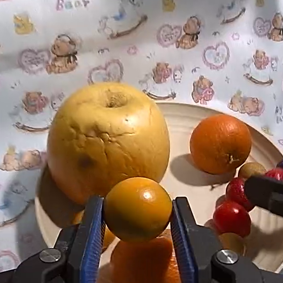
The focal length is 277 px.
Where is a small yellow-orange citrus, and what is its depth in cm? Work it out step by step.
Position in the image: (137, 209)
Edges: (103, 209), (171, 209)
Size in pixels = 171 - 103 = 68 px
True size ~ 2.8 cm
Depth = focal length * true size / size in pixels = 277 * 2.8 / 68 = 11.4 cm
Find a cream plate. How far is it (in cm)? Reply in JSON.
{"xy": [276, 253], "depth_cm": 15.0}
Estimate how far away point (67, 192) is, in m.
0.176
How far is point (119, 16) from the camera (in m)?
0.227
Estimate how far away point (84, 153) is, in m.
0.159
